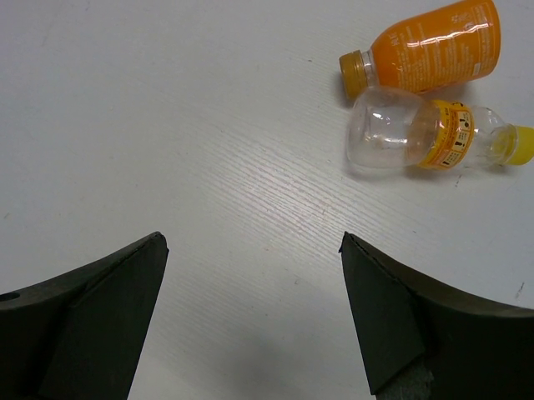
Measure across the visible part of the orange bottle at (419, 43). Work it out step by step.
Physical span: about 5.7 cm
Edge pixels: (413, 18), (430, 88)
Span in the image = sqrt((430 - 413)^2 + (88 - 18)^2) = 72 px
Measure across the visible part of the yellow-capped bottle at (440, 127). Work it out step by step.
Physical span: about 5.3 cm
Edge pixels: (439, 169), (441, 101)
Span in the image = sqrt((441 - 439)^2 + (169 - 101)^2) = 68 px
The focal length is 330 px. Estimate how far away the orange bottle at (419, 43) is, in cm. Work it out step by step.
Depth = focal length * physical span / span in the image = 330 * 5.7 / 72 = 26.1 cm
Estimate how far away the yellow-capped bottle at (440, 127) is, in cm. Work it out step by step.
Depth = focal length * physical span / span in the image = 330 * 5.3 / 68 = 25.7 cm
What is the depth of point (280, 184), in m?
0.31
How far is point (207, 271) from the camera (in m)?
0.30
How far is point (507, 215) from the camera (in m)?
0.28
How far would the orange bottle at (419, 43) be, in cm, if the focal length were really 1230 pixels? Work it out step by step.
Depth = focal length * physical span / span in the image = 1230 * 5.7 / 72 = 97.4 cm
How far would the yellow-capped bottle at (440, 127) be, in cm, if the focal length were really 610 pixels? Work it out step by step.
Depth = focal length * physical span / span in the image = 610 * 5.3 / 68 = 47.5 cm
